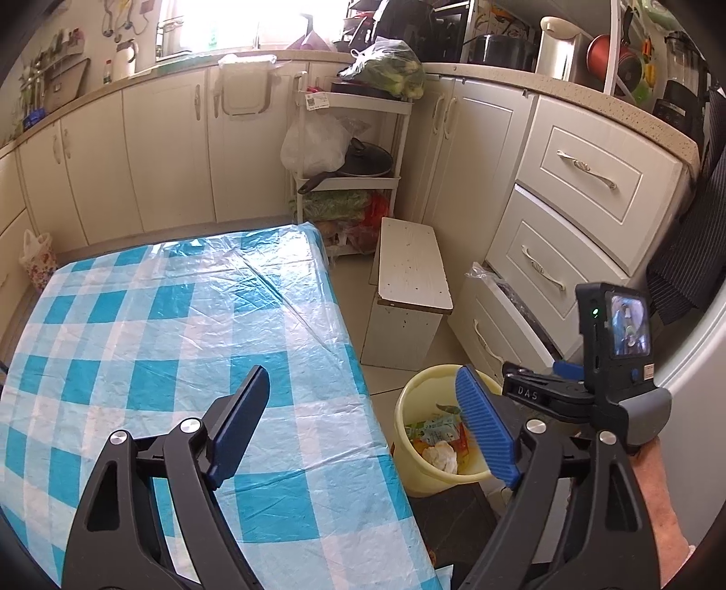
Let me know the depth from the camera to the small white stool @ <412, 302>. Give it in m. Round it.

Its depth is about 0.58 metres.

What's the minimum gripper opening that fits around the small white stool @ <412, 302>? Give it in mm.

The small white stool @ <412, 302>: about 168 millimetres.

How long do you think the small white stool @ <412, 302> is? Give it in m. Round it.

I'd guess 0.43 metres.

